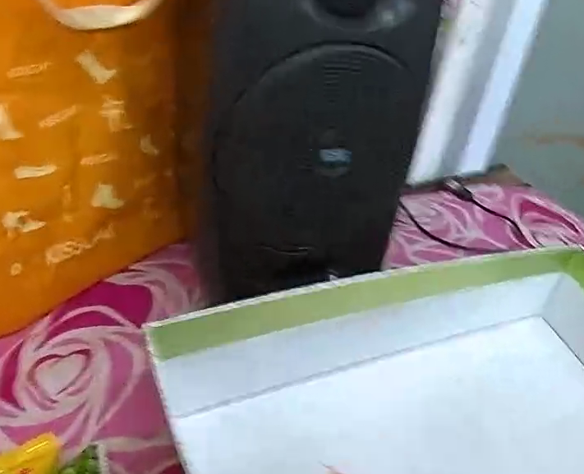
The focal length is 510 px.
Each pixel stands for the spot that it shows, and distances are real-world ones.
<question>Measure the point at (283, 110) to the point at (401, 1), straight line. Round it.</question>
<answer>0.08 meters.</answer>
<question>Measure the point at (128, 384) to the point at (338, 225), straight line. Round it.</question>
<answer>0.14 meters.</answer>
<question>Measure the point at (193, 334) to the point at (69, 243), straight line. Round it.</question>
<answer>0.13 meters.</answer>
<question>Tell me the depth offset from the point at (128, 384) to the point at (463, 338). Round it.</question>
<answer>0.05 meters.</answer>
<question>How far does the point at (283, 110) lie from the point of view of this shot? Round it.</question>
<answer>0.23 meters.</answer>
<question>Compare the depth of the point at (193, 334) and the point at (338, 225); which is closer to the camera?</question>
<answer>The point at (193, 334).</answer>
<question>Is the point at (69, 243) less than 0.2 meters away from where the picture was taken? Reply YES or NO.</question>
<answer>NO.</answer>
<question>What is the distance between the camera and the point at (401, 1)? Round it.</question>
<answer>0.23 meters.</answer>
